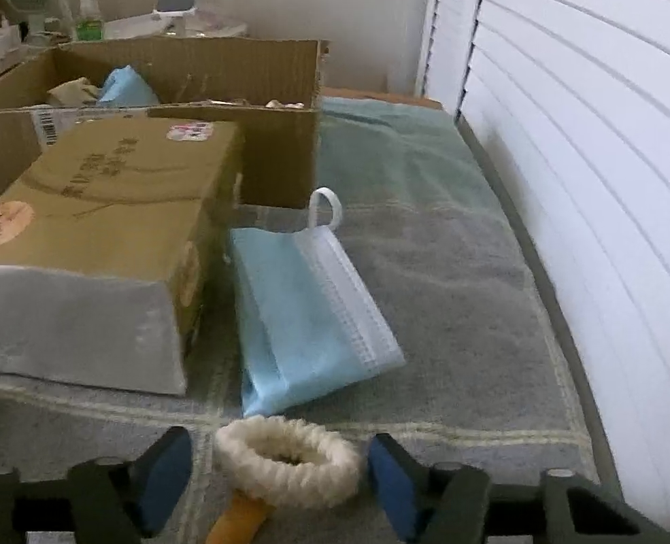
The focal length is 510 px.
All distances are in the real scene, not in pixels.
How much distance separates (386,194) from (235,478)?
21.3 centimetres

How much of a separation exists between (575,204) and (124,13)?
95.6 cm

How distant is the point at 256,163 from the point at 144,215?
0.111 m

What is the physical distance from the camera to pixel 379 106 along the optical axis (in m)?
0.439

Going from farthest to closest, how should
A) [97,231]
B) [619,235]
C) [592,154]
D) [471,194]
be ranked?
[471,194] → [592,154] → [619,235] → [97,231]

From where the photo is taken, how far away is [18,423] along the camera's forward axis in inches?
6.40

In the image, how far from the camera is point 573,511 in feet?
0.257

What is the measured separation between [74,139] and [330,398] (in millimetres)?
175

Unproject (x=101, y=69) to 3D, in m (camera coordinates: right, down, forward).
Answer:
(-0.184, -0.171, 0.359)

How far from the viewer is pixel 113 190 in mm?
184

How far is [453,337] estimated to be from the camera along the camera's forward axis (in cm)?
21.8

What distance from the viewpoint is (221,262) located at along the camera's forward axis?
22.9cm

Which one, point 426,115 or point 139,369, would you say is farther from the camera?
point 426,115

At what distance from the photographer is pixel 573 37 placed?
0.253 m

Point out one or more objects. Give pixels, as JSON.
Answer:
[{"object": "cream scrunchie", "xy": [289, 460]}]

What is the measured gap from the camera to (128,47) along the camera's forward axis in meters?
0.351

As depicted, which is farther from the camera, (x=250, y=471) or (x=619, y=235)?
(x=619, y=235)

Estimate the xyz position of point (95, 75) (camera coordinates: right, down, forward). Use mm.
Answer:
(-190, -167, 361)
